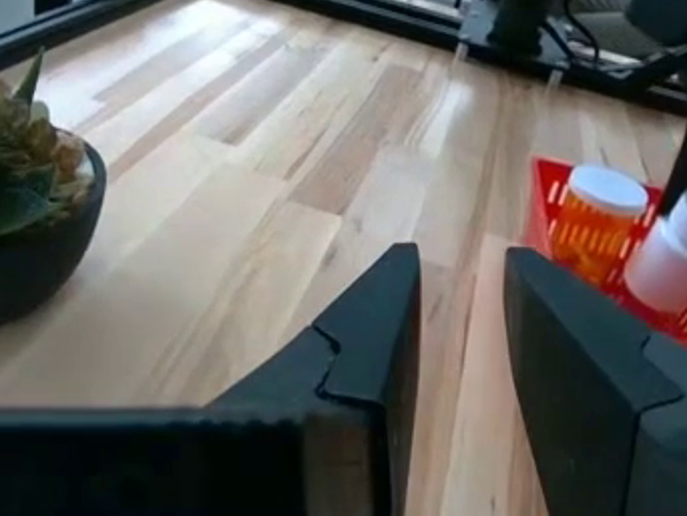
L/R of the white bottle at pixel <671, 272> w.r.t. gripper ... Right
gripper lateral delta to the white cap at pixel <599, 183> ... Right 95 millimeters
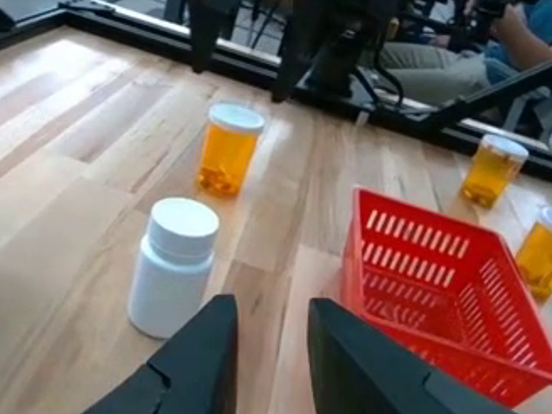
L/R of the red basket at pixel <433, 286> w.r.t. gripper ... Right
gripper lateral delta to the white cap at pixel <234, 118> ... Left 7 millimeters
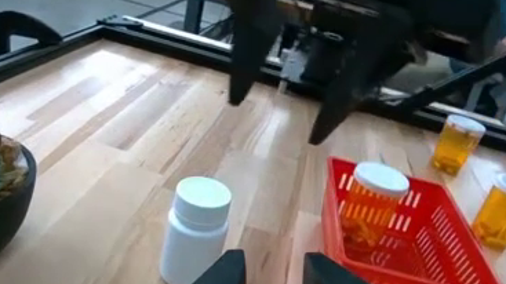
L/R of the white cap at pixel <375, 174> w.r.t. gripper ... Right
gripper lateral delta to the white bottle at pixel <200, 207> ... Left 33 millimeters
